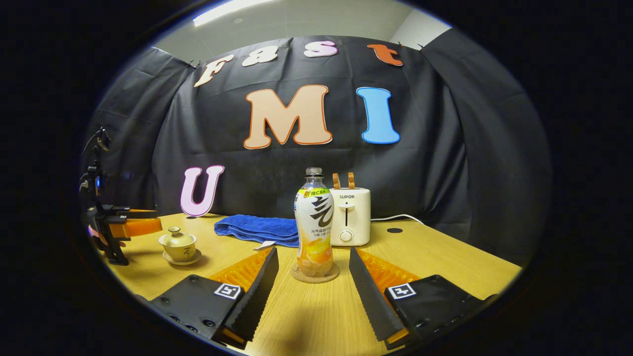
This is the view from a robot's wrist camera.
### Guess how far the point at x=341, y=94 is from the lens. Answer in m. No need to be exact.
0.68

### How much farther away does the point at x=307, y=142 sit than the point at x=279, y=231? Answer in m. No need to be exact.
0.26

### Checking: how far is the point at x=379, y=218 from my camera right now? Answer in m. No need to be exact.
0.61

### Would the point at x=217, y=160 be more than 1.3 m from the camera in this shot? True or false?
false

### Checking: how far is the point at x=307, y=142 from the point at x=433, y=109? Answer in m. No need to be exact.
0.78

### Depth of the point at x=334, y=111 from the viewer? Answer in m. No need to be exact.
0.69

